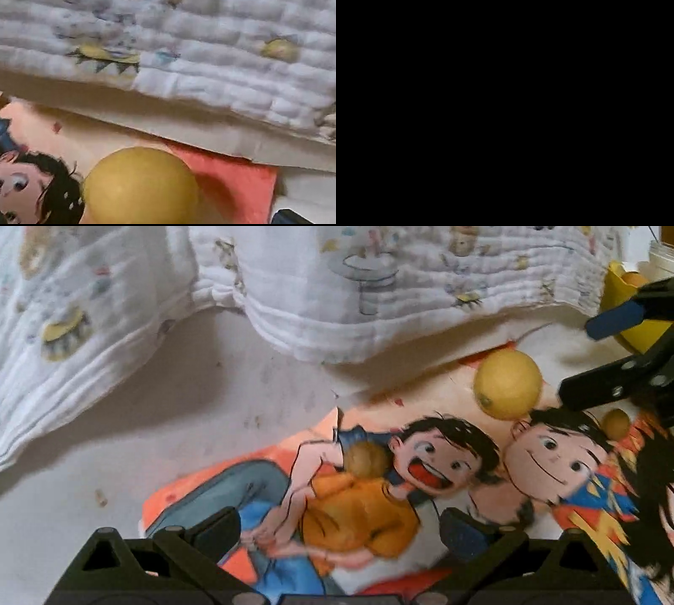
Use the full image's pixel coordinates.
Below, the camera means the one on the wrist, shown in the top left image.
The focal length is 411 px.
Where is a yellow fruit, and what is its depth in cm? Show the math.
Position in the image: (141, 196)
Opposite edges: (82, 190), (201, 209)
Size in the image = sqrt((201 - 82)^2 + (209 - 190)^2) = 121 px
True size: about 6.4 cm
Distance from the camera = focal length * true size / size in the image = 411 * 6.4 / 121 = 21.7 cm
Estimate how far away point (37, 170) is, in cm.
26.5
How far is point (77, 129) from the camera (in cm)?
28.0
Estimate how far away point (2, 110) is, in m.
0.297
